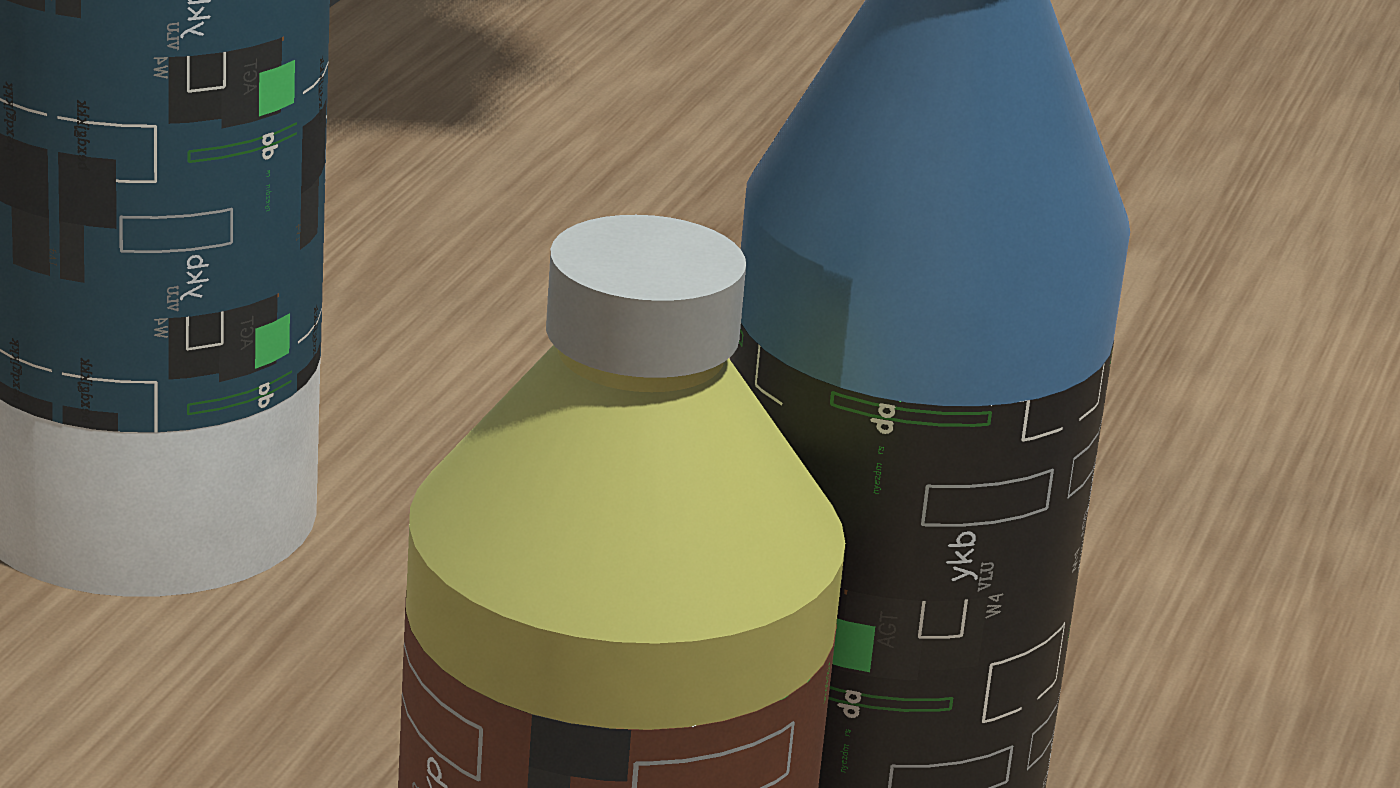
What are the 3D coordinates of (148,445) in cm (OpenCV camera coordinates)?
(-11.5, 1.1, 67.8)

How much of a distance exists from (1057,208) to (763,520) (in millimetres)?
75

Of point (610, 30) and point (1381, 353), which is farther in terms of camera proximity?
point (610, 30)

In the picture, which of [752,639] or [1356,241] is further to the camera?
[1356,241]

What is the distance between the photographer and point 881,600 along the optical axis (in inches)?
21.73

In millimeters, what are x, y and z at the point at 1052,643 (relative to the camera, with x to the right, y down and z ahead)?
(62, 44, 573)

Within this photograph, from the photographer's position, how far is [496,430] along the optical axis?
1.667 feet

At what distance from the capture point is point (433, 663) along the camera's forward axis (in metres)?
0.511

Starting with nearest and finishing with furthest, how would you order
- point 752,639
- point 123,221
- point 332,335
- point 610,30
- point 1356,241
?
point 752,639, point 123,221, point 332,335, point 1356,241, point 610,30

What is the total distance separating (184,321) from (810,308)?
180 mm

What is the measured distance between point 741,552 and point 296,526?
0.236m

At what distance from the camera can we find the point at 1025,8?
0.526 meters

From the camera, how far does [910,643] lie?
0.555 meters

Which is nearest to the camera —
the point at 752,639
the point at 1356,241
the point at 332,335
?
the point at 752,639

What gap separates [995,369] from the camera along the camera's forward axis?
1.747 feet

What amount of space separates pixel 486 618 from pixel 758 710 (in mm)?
45

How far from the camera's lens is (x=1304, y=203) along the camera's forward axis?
0.925 meters

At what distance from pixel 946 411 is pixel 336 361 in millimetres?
292

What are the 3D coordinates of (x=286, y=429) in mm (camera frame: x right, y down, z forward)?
(-88, 8, 697)

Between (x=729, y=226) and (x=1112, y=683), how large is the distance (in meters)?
0.230

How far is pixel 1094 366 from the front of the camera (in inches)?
21.57

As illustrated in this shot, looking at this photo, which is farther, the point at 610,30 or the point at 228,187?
the point at 610,30

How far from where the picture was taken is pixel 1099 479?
0.773 m
